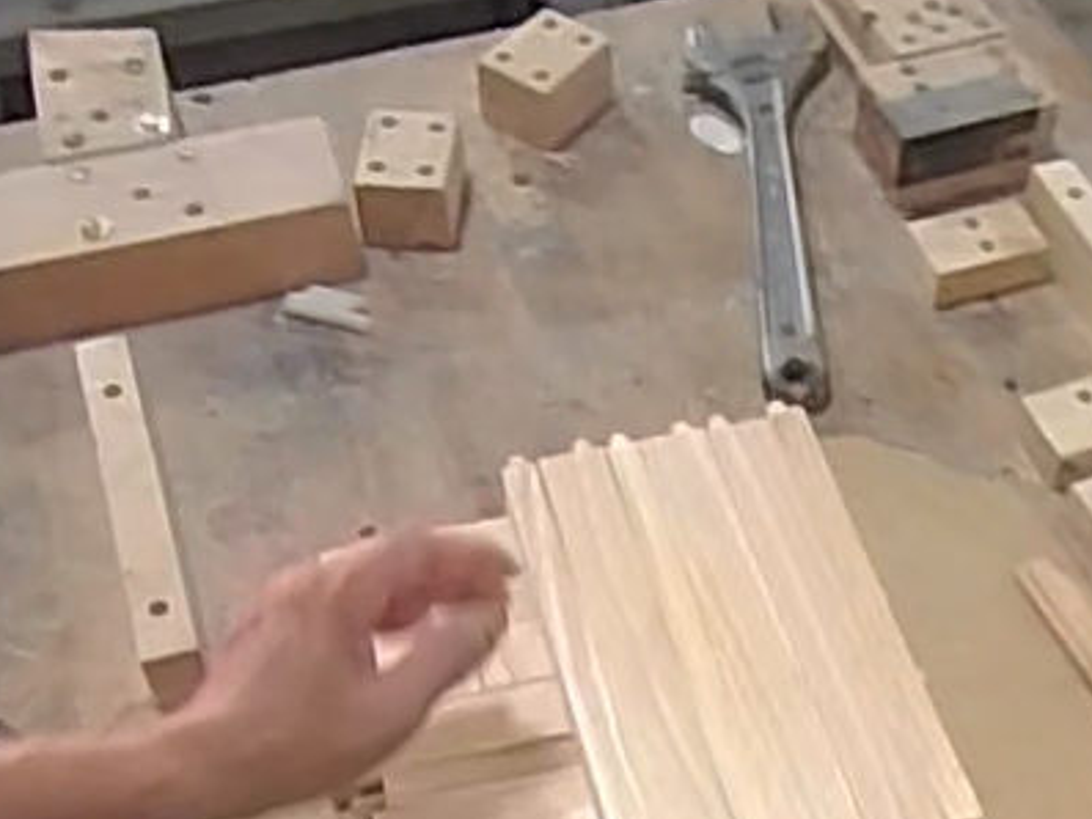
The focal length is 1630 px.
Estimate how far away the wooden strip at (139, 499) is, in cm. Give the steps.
Edges: (96, 338), (182, 701)
Real span ≈ 18.9 cm
Span in the image = √((182 − 96)² + (701 − 338)²) = 373 px
Distance = focal length × real span ÷ span in the image = 1630 × 18.9 ÷ 373 = 82.6 cm
